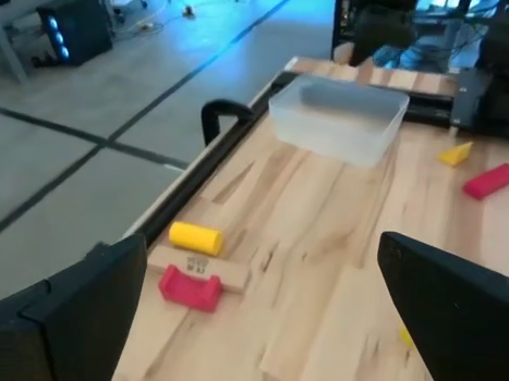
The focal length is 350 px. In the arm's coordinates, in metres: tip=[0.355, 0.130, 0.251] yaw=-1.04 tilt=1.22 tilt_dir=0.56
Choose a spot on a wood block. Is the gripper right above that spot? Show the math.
Wood block: pixel (197, 266)
Going straight down, the gripper lands: below the picture
Error right in the picture ≈ -0.068 m
Error up in the picture ≈ 0.181 m
Picture right, in the arm's axes = (cos(yaw), sin(yaw)) = (cos(-1.04), sin(-1.04)) = (0.506, -0.862)
Picture up, in the arm's axes = (-sin(yaw), cos(yaw)) = (0.862, 0.506)
Move = error right · picture right + error up · picture up = -0.068 · (0.506, -0.862) + 0.181 · (0.862, 0.506) = (0.122, 0.150) m
Target = tip + move = (0.355, 0.130) + (0.122, 0.150) = (0.477, 0.280) m
Length of the move = √(0.122² + 0.150²) = 0.193 m
Lined up (within 0.02 m)? 0.193 ≥ 0.02, so no
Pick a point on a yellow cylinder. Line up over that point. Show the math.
Yellow cylinder: pixel (193, 237)
Going straight down, the gripper lands: below the picture
Error right in the picture ≈ -0.074 m
Error up in the picture ≈ 0.217 m
Picture right, in the arm's axes = (cos(yaw), sin(yaw)) = (cos(-1.04), sin(-1.04)) = (0.506, -0.862)
Picture up, in the arm's axes = (-sin(yaw), cos(yaw)) = (0.862, 0.506)
Move = error right · picture right + error up · picture up = -0.074 · (0.506, -0.862) + 0.217 · (0.862, 0.506) = (0.150, 0.174) m
Target = tip + move = (0.355, 0.130) + (0.150, 0.174) = (0.505, 0.304) m
Length of the move = √(0.150² + 0.174²) = 0.230 m
Lined up to begin with (within 0.02 m)? 0.230 ≥ 0.02, so no
